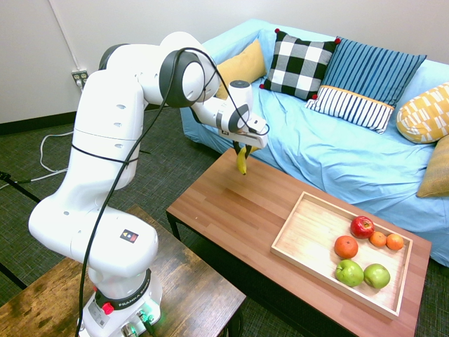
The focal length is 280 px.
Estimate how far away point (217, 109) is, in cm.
90.2
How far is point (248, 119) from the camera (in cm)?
93.0
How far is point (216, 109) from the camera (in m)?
0.90
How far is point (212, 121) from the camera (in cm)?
91.6
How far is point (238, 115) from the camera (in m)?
0.88
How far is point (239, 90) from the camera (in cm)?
90.4
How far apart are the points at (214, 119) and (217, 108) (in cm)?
3.7
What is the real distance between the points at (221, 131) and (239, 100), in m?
0.24
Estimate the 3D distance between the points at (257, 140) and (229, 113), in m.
0.21
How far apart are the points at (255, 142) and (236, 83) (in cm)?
24.3
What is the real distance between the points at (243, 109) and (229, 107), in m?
0.05
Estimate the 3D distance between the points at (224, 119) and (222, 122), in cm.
1.5
